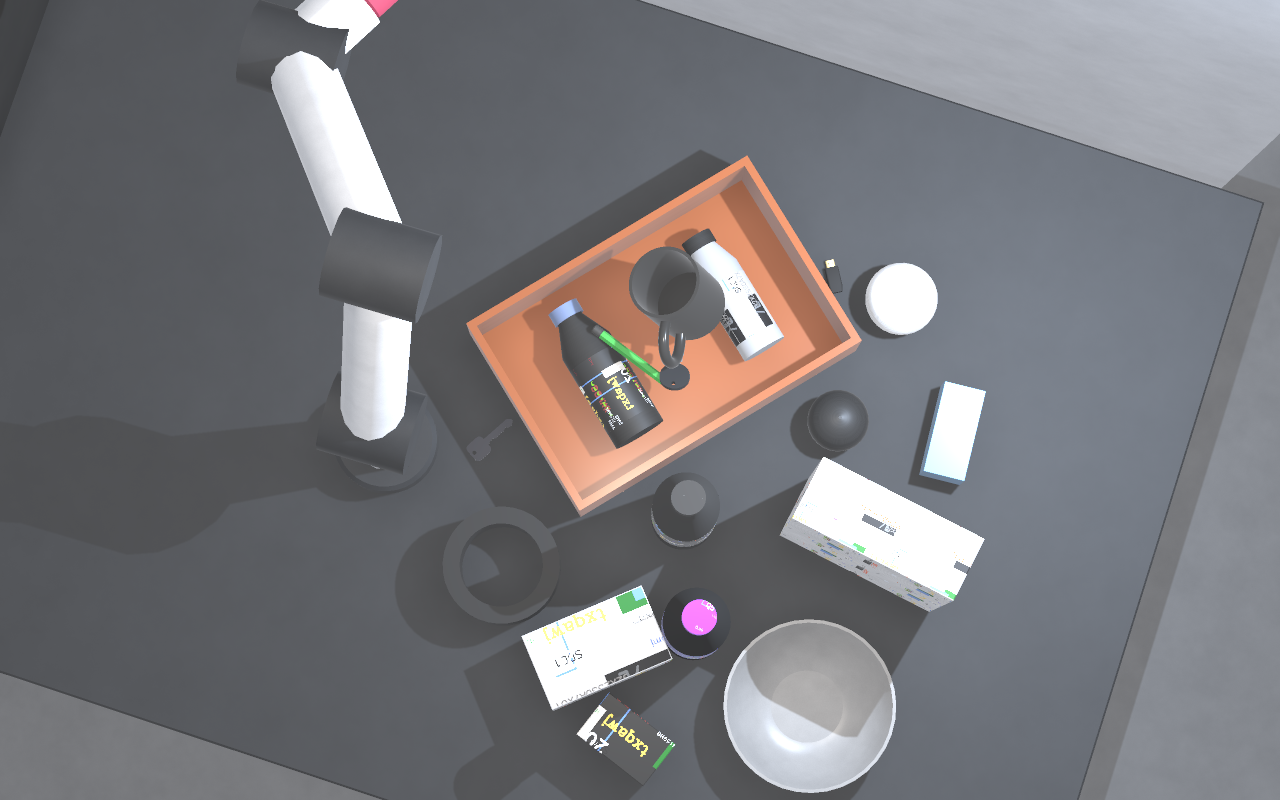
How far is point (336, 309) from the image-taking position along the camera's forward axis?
2.945 meters

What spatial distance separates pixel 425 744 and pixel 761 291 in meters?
0.524

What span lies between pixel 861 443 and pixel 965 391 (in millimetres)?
111

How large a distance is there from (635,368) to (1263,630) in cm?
113.3

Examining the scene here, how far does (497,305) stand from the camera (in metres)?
2.870

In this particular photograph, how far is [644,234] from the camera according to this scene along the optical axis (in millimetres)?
2930

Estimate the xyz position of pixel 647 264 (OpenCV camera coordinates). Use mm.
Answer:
(7, -123, 2855)

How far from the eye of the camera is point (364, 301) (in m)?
2.460

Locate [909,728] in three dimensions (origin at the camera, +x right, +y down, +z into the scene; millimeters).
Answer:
(248, 303, 2905)

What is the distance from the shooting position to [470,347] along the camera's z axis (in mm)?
2942

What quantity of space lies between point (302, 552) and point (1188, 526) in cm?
127.4

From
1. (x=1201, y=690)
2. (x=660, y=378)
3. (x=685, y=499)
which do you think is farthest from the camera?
(x=1201, y=690)

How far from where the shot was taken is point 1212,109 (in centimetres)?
307.6

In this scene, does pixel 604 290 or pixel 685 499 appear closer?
pixel 685 499

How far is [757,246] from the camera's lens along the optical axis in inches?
116.18

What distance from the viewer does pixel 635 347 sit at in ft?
9.644

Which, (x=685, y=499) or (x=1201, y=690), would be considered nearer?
(x=685, y=499)
